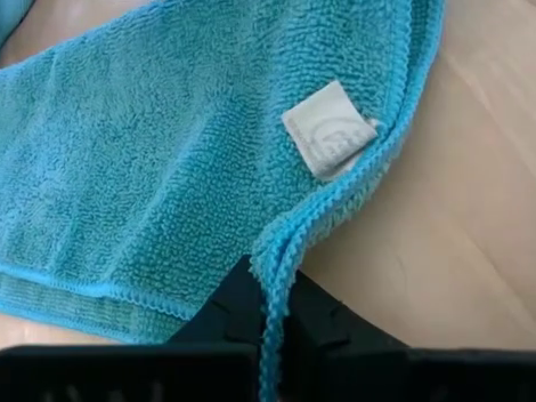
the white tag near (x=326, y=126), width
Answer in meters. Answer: roughly 0.02 m
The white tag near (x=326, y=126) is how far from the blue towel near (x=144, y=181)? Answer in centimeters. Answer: roughly 8 cm
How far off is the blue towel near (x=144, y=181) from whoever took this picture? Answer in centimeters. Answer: roughly 15 cm
